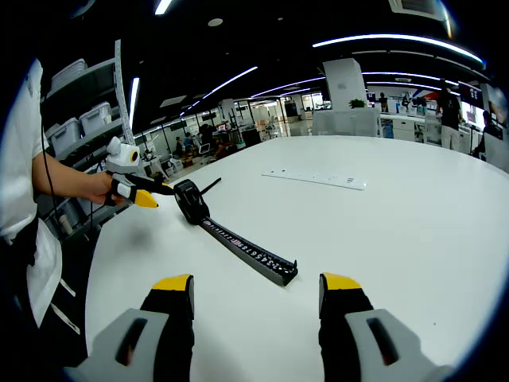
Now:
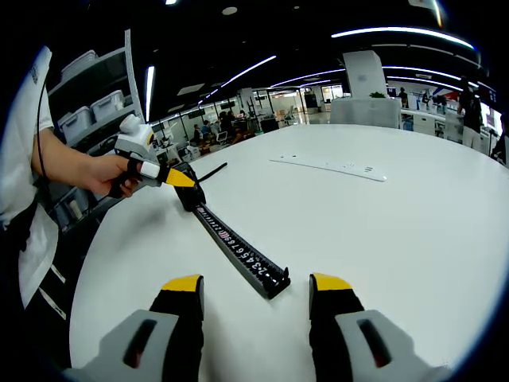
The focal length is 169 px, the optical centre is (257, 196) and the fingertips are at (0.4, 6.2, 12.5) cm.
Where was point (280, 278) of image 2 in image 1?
[291, 268]
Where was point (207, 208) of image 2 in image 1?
[213, 220]
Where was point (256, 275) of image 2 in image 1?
[272, 270]
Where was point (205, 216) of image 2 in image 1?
[214, 227]
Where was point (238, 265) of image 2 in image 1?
[256, 264]
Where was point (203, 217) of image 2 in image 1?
[212, 229]
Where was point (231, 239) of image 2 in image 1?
[243, 245]
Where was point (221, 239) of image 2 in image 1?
[235, 246]
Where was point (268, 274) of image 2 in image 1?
[280, 268]
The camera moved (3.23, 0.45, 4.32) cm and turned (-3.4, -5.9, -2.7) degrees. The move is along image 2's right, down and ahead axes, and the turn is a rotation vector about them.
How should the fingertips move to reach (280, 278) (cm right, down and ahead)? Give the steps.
Match in image 1: (291, 268)
Lens distortion: too large to triangulate
Depth ≈ 12.5 cm
Right of the camera ≈ 1.9 cm
Down from the camera ≈ 6.6 cm
Offset = (right, down, depth) − fingertips = (1.9, 6.6, 12.5) − (0.4, 6.2, 12.5) = (1.5, 0.4, 0.0) cm
Between the fingers? yes
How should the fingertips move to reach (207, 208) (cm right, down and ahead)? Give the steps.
Match in image 1: (213, 220)
Lens distortion: small
With the camera's turn undone = (213, 220) rotated by (3.4, 5.9, 2.7) degrees = (231, 208)
Parallax in x = 231 − 207 = 24 px
Pixels from centre = 231 − 257 = -26 px
Depth = (focal length × move right − pixels from centre × move ahead) ÷ parallax = (169 × 3.23 − (-26) × 4.32) ÷ 24 = (545.87 − (-112.32)) ÷ 24 = 658.19 ÷ 24 = 27.4 cm
Right of the camera ≈ -8.5 cm
Down from the camera ≈ 2.0 cm
Offset = (right, down, depth) − fingertips = (-8.5, 2.0, 27.4) − (0.4, 6.2, 12.5) = (-8.9, -4.2, 14.9) cm
Between the fingers? no
